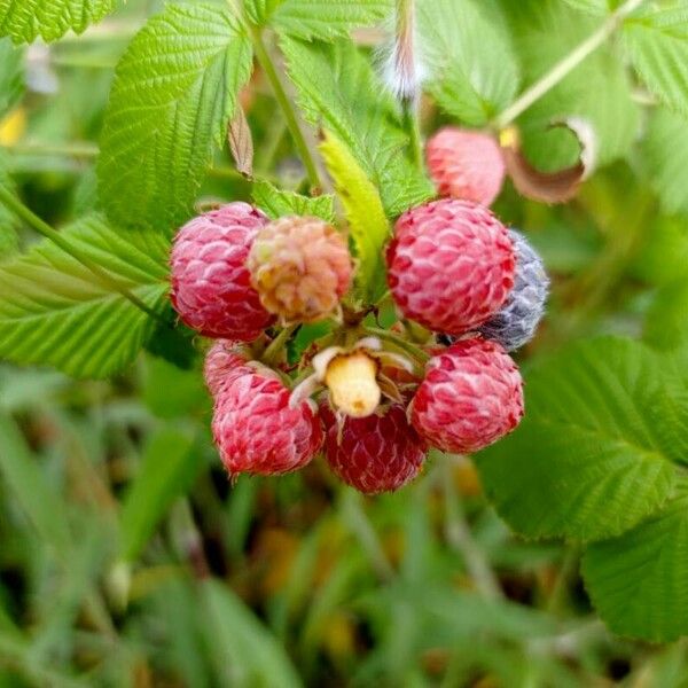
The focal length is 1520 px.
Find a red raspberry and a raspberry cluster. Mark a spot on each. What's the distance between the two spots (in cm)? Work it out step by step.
Red raspberry: at (218, 274), depth: about 17.5 cm
Raspberry cluster: at (360, 364), depth: about 17.2 cm
Gap across the image: about 1.9 cm
Depth gap = 17.5 - 17.2 = 0.3 cm
Total distance = sqrt(gap across the image^2 + depth gap^2) = sqrt(1.9^2 + 0.3^2) = 1.9 cm
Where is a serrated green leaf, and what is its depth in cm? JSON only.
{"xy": [589, 445], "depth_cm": 23.0}
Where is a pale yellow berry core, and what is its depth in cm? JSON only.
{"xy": [353, 384], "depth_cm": 17.0}
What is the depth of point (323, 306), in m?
0.17
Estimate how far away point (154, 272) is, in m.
0.22
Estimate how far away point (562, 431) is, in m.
0.23
